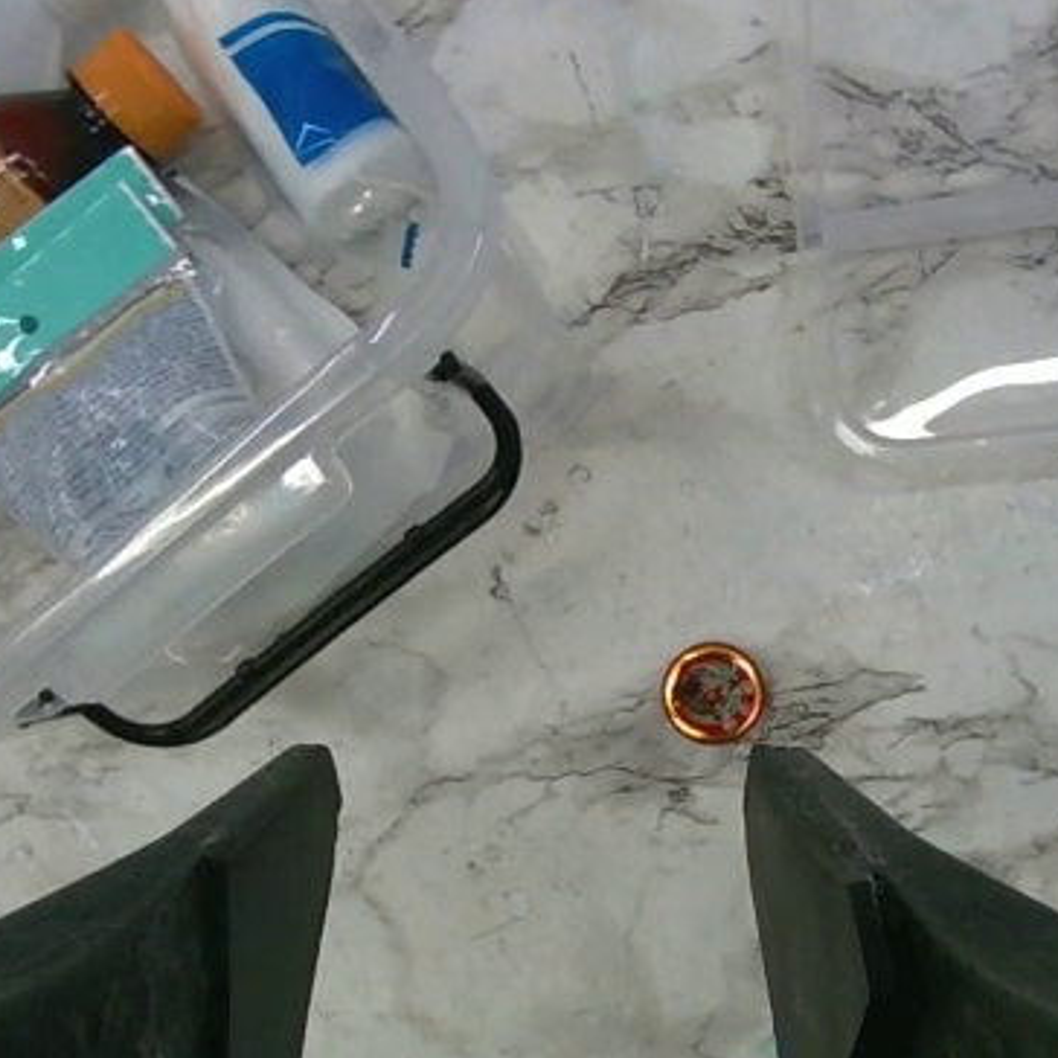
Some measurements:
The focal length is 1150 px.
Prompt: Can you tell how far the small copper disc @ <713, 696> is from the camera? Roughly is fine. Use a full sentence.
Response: The camera is separated from the small copper disc @ <713, 696> by 28cm.

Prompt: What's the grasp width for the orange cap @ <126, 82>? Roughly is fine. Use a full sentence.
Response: For the orange cap @ <126, 82>, the width is 2cm.

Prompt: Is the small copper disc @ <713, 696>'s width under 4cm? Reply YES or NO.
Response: YES.

